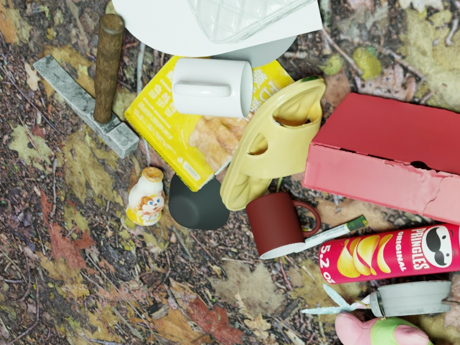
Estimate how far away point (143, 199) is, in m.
0.950
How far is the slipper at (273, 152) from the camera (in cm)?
79.2
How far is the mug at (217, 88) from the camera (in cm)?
72.9
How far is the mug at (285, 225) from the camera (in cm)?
85.2
